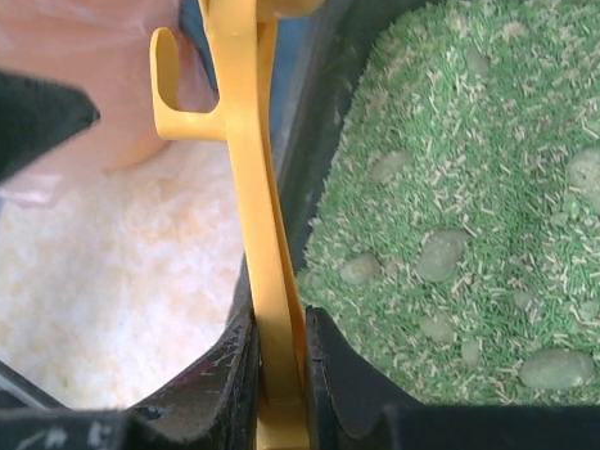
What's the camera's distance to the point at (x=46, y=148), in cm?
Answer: approx. 18cm
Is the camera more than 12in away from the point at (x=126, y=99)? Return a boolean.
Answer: true
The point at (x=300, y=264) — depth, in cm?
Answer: approx. 36cm
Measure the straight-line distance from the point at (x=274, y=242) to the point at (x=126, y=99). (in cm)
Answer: approx. 33cm
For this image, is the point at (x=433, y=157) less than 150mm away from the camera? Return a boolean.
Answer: false
